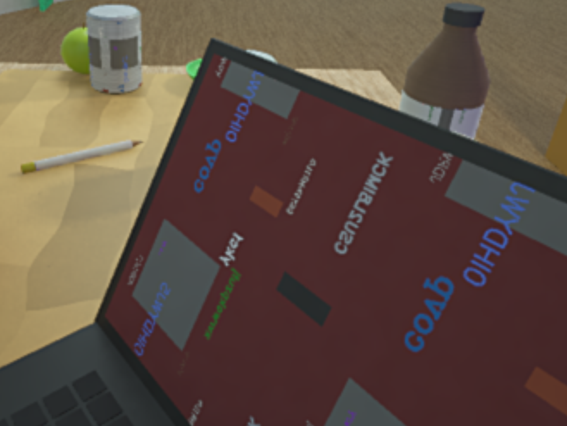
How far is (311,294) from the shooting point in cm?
27.3

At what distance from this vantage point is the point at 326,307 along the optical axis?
26.8 cm

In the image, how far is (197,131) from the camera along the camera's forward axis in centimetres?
32.7

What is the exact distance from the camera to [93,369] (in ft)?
1.114

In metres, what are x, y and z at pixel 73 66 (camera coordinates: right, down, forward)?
(-0.311, -0.215, 0.748)

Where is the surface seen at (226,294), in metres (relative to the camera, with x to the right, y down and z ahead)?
(-0.033, 0.044, 0.304)

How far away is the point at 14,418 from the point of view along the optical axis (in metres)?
0.304

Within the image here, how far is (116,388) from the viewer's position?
1.088ft

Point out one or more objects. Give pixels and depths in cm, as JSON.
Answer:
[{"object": "can", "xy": [114, 49], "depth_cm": 68.2}, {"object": "pen", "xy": [78, 156], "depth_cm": 55.8}]

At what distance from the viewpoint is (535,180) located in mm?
221

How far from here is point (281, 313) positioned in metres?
0.282
